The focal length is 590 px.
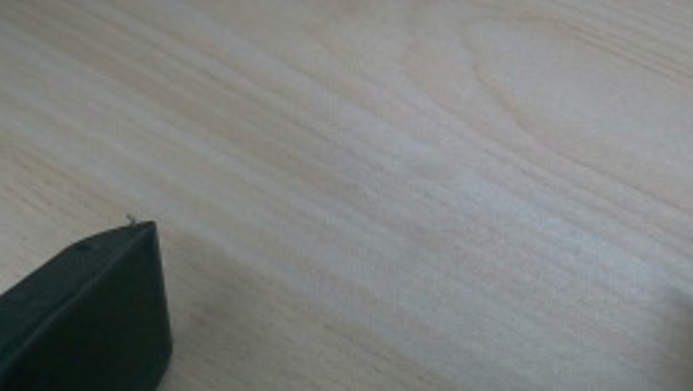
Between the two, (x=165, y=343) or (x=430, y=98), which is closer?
(x=165, y=343)

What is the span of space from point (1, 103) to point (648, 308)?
13.2cm

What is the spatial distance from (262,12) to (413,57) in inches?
1.43

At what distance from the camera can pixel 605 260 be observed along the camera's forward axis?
0.328ft

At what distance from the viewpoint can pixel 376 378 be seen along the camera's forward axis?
9.4 centimetres

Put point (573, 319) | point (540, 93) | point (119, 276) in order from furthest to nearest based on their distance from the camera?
point (540, 93) > point (573, 319) > point (119, 276)

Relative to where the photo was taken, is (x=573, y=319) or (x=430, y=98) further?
(x=430, y=98)

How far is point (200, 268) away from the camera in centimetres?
10.6

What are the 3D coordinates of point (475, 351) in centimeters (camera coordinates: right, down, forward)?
(2.1, 2.6, 9.5)

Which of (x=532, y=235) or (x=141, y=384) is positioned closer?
(x=141, y=384)

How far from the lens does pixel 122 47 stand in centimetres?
13.2

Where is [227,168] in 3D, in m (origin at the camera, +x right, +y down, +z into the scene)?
(-0.022, -0.005, 0.115)

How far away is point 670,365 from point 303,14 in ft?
0.33

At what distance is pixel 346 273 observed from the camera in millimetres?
103

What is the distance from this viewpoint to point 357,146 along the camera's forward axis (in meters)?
0.12

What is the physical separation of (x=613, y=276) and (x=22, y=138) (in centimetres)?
11.6

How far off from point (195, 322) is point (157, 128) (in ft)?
0.14

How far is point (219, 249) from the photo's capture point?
0.352ft

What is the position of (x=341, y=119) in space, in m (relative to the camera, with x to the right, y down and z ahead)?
(-0.001, -0.015, 0.119)

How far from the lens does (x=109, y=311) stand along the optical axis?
7.3 centimetres

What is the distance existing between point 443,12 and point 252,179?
0.06 meters

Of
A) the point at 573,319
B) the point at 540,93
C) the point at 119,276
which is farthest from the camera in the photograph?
the point at 540,93

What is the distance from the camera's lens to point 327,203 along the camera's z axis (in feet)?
0.36
